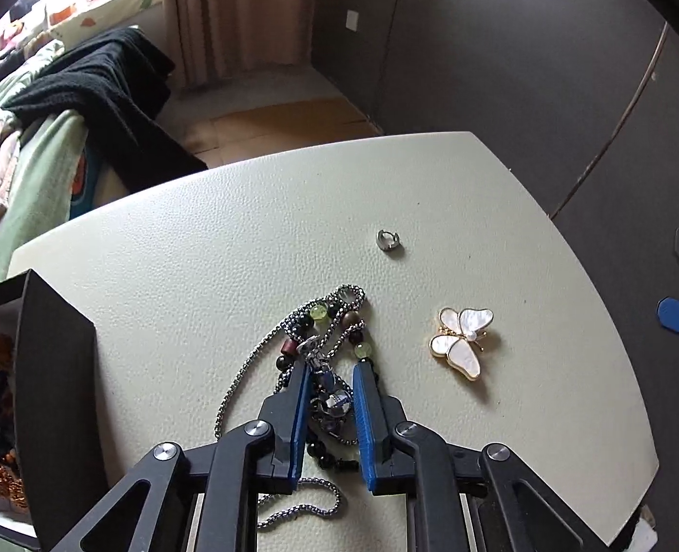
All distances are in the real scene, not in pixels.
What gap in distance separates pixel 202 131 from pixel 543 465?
1.198m

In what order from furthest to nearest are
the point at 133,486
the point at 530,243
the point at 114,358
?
1. the point at 530,243
2. the point at 114,358
3. the point at 133,486

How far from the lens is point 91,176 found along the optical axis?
376 mm

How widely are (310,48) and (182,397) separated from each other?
1612mm

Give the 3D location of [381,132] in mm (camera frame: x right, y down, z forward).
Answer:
(153, -512, 980)

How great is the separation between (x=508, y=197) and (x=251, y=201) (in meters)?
0.188

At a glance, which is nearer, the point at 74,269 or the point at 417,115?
the point at 74,269

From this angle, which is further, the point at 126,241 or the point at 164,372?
the point at 126,241

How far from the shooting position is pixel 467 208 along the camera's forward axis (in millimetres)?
191

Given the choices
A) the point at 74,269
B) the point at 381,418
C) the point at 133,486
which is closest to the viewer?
the point at 133,486

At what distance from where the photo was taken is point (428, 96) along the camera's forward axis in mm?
699

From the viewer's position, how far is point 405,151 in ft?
0.709

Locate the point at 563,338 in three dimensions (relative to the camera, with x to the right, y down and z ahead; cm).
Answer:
(14.1, 3.7, 14.7)

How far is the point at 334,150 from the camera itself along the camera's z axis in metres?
0.208

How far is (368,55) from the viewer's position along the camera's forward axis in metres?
0.858

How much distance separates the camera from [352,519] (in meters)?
0.094

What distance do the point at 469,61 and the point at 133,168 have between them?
77.7 cm

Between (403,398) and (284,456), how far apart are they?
73 mm

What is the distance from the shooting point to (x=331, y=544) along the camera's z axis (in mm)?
87

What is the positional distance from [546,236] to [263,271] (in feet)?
0.660

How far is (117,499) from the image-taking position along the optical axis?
0.126 ft

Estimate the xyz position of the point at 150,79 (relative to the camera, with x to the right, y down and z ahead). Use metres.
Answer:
(-0.572, -0.622, 0.639)

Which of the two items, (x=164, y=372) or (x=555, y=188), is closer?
(x=164, y=372)
